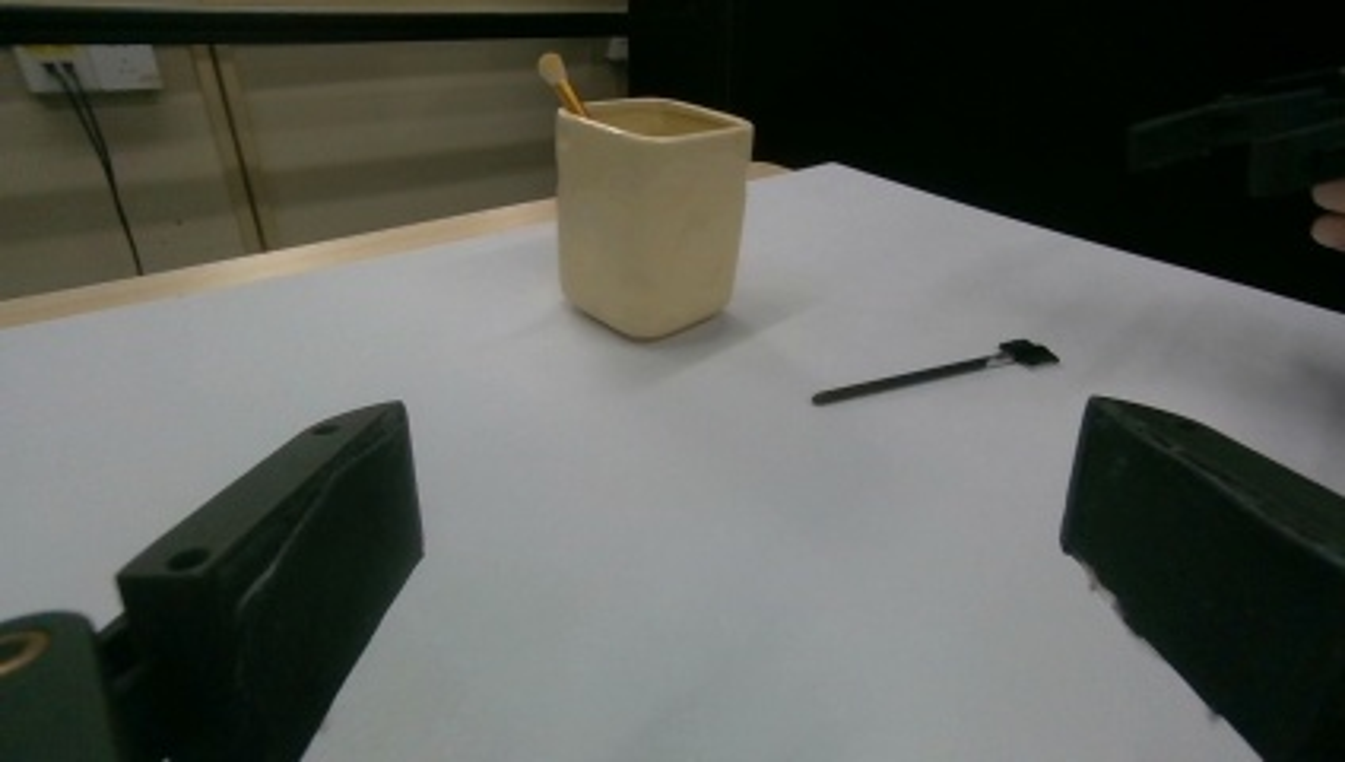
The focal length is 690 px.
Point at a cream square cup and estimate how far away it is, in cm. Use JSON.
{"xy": [655, 157], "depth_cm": 31.8}
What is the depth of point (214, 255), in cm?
130.6
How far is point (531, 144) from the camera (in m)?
1.695
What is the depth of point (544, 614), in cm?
22.3
